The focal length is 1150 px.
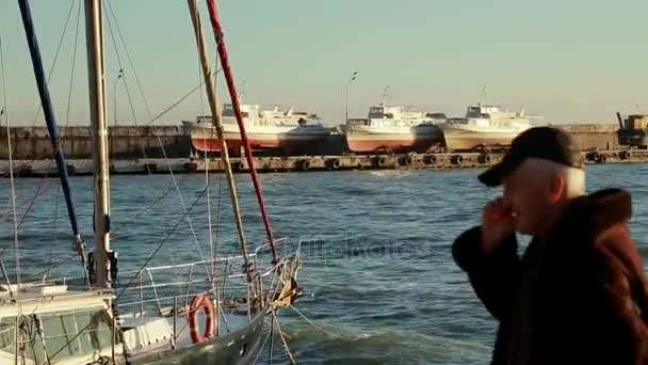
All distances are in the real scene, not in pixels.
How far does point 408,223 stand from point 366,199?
1504 centimetres

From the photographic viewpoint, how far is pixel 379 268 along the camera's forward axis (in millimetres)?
32875

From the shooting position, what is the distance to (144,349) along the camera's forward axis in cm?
1316

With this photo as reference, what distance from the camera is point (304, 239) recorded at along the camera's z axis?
40.9 m

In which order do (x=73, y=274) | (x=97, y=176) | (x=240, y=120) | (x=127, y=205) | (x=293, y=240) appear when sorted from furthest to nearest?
(x=127, y=205) → (x=293, y=240) → (x=73, y=274) → (x=240, y=120) → (x=97, y=176)

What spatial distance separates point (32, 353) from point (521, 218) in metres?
8.91

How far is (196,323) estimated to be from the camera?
1406cm

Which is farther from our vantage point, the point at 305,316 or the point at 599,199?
the point at 305,316

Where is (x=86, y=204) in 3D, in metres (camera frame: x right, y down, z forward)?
(-12.06, 1.11, 58.38)

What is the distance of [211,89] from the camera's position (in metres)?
16.8

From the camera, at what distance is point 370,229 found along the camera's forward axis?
4550cm

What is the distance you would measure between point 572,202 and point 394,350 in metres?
18.2

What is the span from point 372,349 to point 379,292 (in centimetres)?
658

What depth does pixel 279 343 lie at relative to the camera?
70.0 feet

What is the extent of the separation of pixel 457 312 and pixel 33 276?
10528 millimetres

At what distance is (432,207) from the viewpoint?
2229 inches

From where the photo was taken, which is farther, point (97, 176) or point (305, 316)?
point (305, 316)

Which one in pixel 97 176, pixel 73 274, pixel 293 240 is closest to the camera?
pixel 97 176

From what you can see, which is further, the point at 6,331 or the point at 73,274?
the point at 73,274

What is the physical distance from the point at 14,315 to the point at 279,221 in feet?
123

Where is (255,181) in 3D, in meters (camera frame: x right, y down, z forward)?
(-1.08, -0.01, 18.02)

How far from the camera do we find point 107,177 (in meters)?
14.4

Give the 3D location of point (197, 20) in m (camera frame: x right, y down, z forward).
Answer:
(-1.85, -2.36, 16.78)
